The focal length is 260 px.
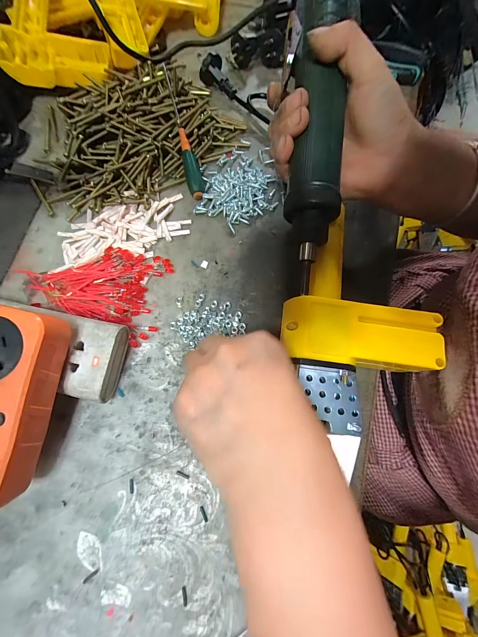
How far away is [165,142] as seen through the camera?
0.914 feet

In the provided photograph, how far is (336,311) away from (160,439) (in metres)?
0.173

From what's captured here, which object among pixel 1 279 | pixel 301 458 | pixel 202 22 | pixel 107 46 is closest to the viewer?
pixel 301 458

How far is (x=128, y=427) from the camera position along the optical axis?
21.4 cm

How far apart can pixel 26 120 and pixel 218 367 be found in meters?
0.406

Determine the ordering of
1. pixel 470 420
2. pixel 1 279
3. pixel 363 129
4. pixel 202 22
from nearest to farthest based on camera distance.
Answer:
pixel 470 420 < pixel 363 129 < pixel 1 279 < pixel 202 22

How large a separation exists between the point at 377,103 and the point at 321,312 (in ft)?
0.506

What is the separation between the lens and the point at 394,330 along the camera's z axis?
19.1 centimetres

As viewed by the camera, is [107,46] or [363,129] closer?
[363,129]

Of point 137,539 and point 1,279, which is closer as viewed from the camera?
point 137,539

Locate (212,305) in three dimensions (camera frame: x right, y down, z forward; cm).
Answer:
(-2.5, -1.2, 24.6)

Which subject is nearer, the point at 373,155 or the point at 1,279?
the point at 373,155

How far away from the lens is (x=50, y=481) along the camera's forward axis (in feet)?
0.661

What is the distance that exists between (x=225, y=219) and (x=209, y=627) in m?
0.332

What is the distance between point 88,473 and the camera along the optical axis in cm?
20.3

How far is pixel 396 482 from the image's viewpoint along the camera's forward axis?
319mm

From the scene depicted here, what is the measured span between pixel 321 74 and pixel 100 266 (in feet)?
0.782

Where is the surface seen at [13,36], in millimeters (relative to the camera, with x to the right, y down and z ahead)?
(-255, -319, 292)

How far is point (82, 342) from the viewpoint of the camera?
0.665 ft

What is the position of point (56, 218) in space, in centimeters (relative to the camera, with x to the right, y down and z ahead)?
(-19.2, -10.5, 27.2)

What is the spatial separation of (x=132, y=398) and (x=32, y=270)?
166 mm

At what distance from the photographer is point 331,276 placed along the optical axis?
0.209 meters

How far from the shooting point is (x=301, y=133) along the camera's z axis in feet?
0.621
